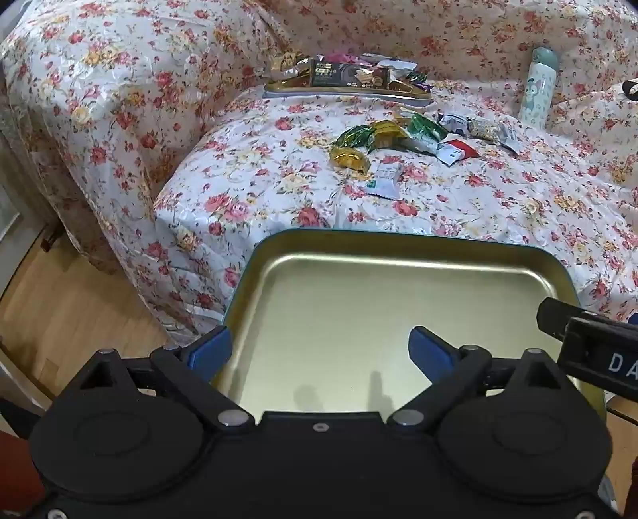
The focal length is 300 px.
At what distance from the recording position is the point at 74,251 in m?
1.048

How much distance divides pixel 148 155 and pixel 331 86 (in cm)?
31.5

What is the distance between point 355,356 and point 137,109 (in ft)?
1.274

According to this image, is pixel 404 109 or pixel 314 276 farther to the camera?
pixel 404 109

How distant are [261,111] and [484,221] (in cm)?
38.8

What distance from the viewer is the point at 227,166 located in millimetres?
350

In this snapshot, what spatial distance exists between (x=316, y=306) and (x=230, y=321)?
2.95 inches

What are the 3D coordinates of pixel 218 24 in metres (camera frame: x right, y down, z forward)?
(-0.178, -0.406, 0.369)

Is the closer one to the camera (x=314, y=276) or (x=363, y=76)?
(x=314, y=276)

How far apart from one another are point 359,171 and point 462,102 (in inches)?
14.67

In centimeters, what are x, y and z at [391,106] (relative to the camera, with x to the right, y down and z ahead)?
(11.8, -25.8, 44.4)

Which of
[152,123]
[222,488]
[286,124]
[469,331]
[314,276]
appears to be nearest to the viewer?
[222,488]

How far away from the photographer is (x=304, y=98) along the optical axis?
1.491ft

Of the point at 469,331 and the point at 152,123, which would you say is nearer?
the point at 469,331

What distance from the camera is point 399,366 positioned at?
0.215m

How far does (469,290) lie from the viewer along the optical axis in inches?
9.96

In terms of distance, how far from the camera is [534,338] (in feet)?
0.706

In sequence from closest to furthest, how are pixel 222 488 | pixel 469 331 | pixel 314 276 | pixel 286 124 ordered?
1. pixel 222 488
2. pixel 469 331
3. pixel 314 276
4. pixel 286 124

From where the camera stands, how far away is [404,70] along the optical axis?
465 mm

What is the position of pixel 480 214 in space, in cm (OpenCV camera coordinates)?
(17.8, -5.1, 29.7)

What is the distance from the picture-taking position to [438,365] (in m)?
0.105

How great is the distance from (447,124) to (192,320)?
0.492 meters

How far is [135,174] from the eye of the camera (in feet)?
1.072
